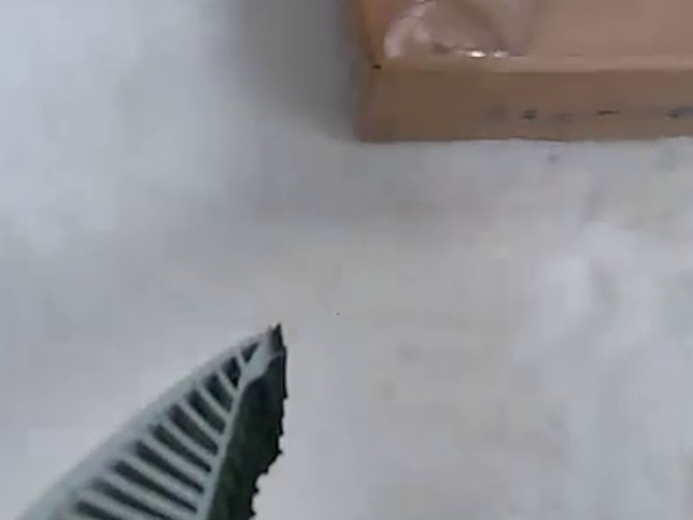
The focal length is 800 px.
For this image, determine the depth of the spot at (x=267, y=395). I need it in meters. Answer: It's 0.115m away.
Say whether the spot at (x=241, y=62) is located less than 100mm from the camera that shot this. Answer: no
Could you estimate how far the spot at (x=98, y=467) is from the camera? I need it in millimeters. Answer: About 92mm from the camera.
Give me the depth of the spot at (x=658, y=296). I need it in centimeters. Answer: That's 23.0cm.
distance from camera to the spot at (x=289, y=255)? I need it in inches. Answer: Roughly 9.0in.
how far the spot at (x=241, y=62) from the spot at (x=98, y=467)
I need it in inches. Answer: 6.7in
